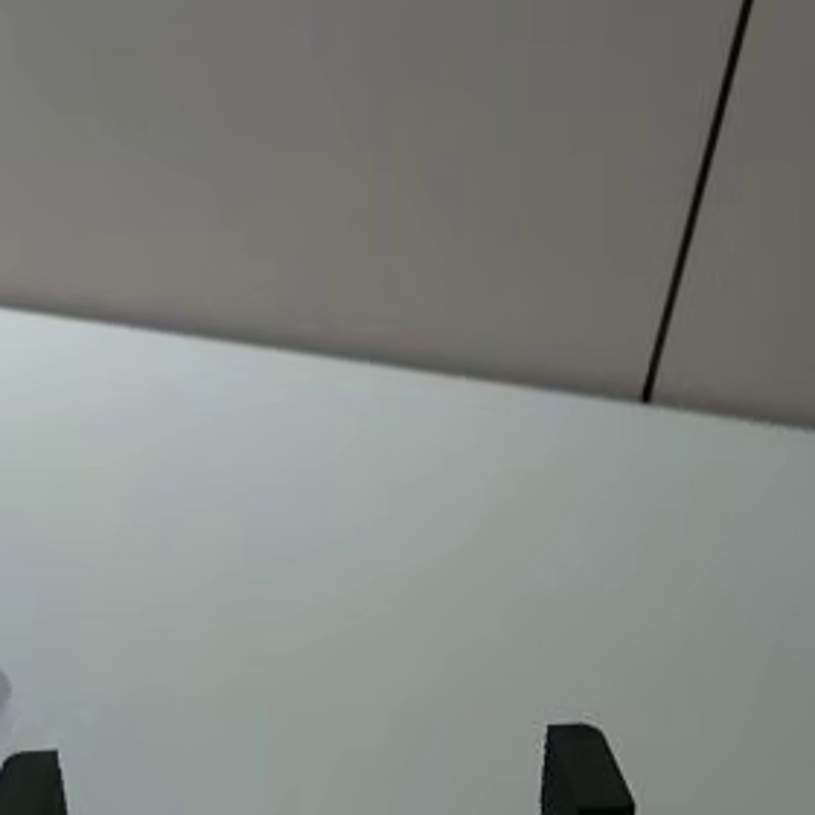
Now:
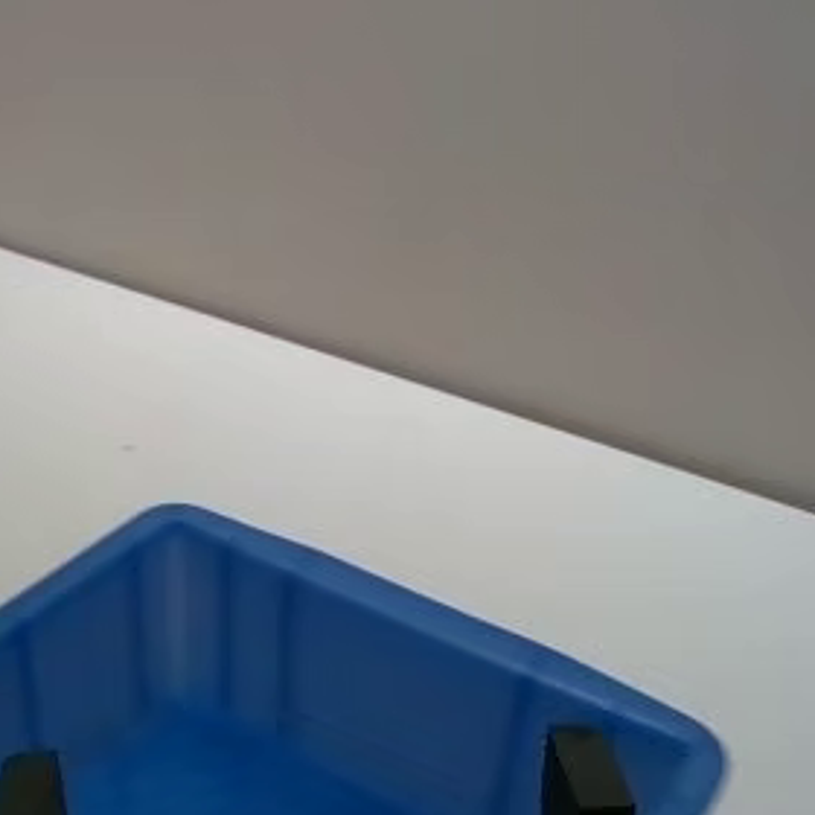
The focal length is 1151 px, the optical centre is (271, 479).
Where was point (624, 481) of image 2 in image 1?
[2, 338]
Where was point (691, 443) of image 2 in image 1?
[59, 295]
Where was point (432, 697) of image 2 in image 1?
out of view
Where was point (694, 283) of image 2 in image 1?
[18, 151]
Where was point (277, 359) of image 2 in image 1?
out of view
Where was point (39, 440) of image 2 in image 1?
out of view
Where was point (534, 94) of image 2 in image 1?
out of view
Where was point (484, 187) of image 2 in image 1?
out of view
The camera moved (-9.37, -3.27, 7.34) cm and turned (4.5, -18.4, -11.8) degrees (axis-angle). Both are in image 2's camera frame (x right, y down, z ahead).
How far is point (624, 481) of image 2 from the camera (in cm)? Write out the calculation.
In image 1: (2, 338)
Lens distortion: small
Without the rotation = (2, 338) rotated by (-4.5, 18.4, 11.8) degrees = (399, 418)
Parallax in x = 399 − 624 = -225 px
Pixels from centre = 399 − 271 = 128 px
Depth = (focal length × move right − pixels from centre × move ahead) ÷ parallax = (1151 × (-9.37) − 128 × 7.34) ÷ (-225) = (-10784.87 − 939.52) ÷ (-225) = -11724.39 ÷ (-225) = 52.1 cm
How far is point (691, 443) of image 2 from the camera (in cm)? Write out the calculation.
In image 1: (59, 295)
Lens distortion: small
Without the rotation = (59, 295) rotated by (-4.5, 18.4, 11.8) degrees = (462, 386)
Parallax in x = 462 − 691 = -229 px
Pixels from centre = 462 − 271 = 191 px
Depth = (focal length × move right − pixels from centre × move ahead) ÷ parallax = (1151 × (-9.37) − 191 × 7.34) ÷ (-229) = (-10784.87 − 1401.94) ÷ (-229) = -12186.81 ÷ (-229) = 53.2 cm
